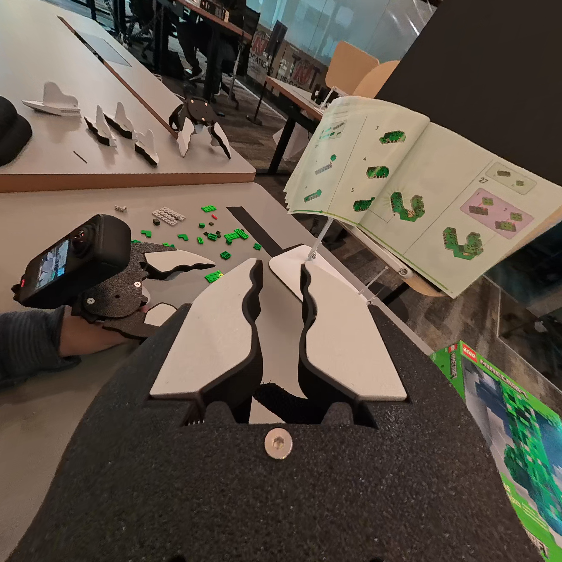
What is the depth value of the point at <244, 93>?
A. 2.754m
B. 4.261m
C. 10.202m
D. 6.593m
B
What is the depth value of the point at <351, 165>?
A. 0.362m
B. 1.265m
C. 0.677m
A
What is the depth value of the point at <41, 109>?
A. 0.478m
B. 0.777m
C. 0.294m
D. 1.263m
A
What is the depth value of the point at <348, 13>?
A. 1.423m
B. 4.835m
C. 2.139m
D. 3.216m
D
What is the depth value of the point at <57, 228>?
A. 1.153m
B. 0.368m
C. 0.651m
B
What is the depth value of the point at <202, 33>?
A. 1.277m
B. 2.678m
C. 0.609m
B
